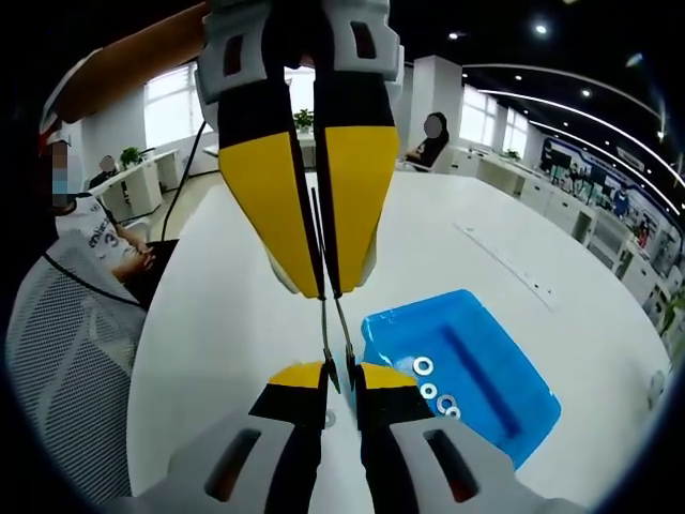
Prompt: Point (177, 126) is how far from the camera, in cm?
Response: 285.0 centimeters

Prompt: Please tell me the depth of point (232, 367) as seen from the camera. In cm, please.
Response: 17.8 centimeters

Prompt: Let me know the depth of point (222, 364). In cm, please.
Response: 17.9 centimeters

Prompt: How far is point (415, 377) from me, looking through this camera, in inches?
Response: 7.1 inches

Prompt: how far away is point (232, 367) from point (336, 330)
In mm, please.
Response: 113 millimeters

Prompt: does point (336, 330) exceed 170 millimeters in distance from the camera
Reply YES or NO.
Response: YES

